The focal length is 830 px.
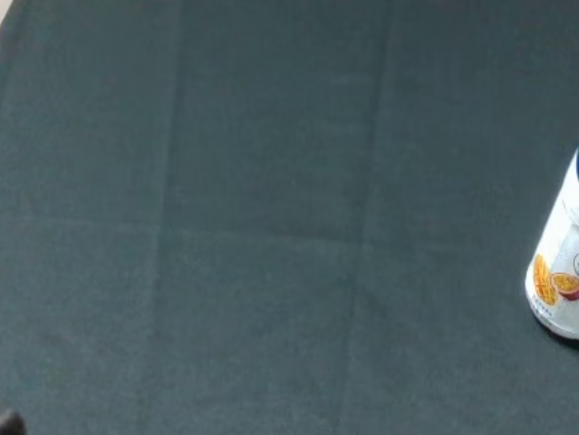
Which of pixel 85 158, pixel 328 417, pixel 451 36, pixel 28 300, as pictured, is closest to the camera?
pixel 328 417

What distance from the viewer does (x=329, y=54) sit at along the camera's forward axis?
0.485 metres

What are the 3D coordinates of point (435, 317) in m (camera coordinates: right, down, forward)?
(0.068, 0.047, 0.388)

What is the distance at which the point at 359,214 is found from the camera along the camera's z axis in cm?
42.2

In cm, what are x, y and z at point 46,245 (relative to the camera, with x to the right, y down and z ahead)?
(-11.8, 1.4, 41.7)

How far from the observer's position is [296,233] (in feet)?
1.368

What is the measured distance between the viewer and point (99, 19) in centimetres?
50.5

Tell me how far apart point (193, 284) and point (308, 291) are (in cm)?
5.5

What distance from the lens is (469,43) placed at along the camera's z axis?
1.603ft

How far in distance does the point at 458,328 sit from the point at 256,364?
0.312 ft

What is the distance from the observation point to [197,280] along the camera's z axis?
0.403 metres

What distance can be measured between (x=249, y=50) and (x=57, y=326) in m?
0.195

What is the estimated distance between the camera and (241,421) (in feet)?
1.189

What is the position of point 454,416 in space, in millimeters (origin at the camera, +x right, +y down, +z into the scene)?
(72, 87, 361)

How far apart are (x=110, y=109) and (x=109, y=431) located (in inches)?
7.23

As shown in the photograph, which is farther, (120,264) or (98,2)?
(98,2)

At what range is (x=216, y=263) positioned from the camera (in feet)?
1.338

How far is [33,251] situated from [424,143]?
206mm

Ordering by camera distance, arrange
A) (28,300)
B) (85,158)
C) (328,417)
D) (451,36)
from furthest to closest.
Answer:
(451,36)
(85,158)
(28,300)
(328,417)

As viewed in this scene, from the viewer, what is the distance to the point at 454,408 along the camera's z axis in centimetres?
36.3

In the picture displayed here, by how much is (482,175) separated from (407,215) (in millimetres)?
48

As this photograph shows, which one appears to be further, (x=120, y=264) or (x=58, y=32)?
(x=58, y=32)
